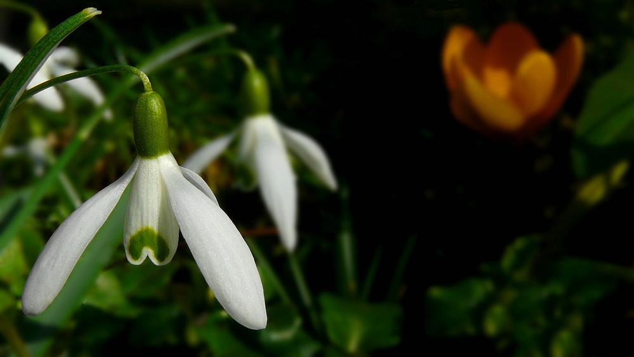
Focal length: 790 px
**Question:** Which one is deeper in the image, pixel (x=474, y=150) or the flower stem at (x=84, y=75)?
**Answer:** pixel (x=474, y=150)

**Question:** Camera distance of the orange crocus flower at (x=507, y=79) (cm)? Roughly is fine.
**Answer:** 18

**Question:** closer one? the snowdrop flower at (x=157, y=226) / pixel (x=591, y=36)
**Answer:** snowdrop flower at (x=157, y=226)

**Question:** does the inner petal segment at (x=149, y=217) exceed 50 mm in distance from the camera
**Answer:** Yep.

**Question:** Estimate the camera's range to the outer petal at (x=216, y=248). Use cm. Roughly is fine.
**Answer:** 9

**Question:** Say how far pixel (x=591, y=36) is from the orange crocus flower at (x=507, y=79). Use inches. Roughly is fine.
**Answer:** 3

